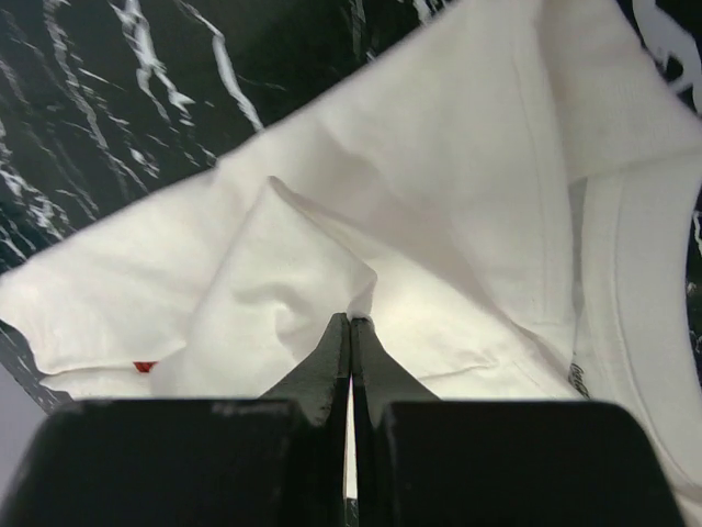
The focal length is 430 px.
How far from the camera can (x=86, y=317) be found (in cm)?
39.7

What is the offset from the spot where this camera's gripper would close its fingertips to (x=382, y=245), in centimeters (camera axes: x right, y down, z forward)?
(1.3, -2.9, 2.6)

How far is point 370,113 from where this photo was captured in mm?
156

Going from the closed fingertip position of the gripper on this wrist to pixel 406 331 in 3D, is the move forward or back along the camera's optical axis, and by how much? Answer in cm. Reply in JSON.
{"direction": "forward", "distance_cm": 4.7}

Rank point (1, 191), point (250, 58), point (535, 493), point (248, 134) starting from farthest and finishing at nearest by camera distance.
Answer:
1. point (1, 191)
2. point (248, 134)
3. point (250, 58)
4. point (535, 493)

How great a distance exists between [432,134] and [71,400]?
25.36 inches

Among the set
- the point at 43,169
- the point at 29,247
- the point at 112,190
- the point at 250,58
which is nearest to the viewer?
the point at 250,58

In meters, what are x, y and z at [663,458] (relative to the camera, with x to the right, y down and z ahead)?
(0.129, 0.079, 0.178)

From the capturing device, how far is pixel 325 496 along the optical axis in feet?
0.198

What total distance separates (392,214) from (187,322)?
19.9 centimetres

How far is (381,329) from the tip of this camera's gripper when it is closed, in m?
0.057

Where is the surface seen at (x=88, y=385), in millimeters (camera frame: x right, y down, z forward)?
(-323, 142, 514)

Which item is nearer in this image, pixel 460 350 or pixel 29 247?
pixel 460 350

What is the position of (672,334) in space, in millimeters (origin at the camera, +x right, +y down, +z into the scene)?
(112, 23, 150)

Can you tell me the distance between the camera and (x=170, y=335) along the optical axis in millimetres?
331

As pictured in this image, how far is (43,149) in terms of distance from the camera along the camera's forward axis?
0.942 ft

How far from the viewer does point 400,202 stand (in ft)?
0.556

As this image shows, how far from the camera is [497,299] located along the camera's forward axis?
0.169m

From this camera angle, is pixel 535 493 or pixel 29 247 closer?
pixel 535 493

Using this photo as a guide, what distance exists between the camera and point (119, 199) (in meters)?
0.273

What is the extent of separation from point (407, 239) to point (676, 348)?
0.104 metres

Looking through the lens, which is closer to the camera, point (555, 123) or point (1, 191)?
point (555, 123)

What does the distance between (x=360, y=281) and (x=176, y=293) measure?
0.575 feet

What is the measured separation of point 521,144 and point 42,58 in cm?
26.1

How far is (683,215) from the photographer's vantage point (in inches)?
5.11

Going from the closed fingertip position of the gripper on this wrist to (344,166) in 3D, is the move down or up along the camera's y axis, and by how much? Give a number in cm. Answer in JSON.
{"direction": "up", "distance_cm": 6.0}

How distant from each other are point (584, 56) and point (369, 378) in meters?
0.109
